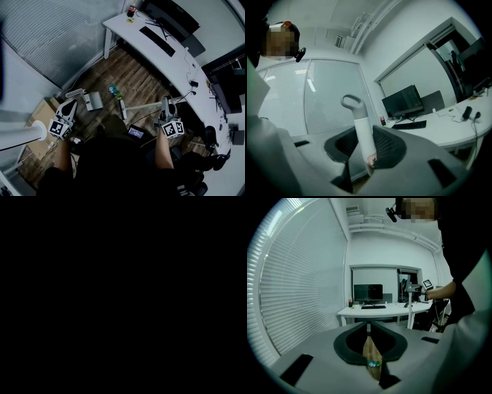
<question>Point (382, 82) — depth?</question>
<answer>Around 137.5 centimeters.</answer>
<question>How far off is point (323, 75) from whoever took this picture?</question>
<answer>83.2 centimeters or so.</answer>
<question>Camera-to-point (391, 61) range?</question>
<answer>It's roughly 93.8 centimeters from the lens.</answer>
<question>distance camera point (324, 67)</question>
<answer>About 88.1 centimeters from the camera.</answer>
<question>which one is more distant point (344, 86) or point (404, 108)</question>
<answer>Point (344, 86) is further away.</answer>
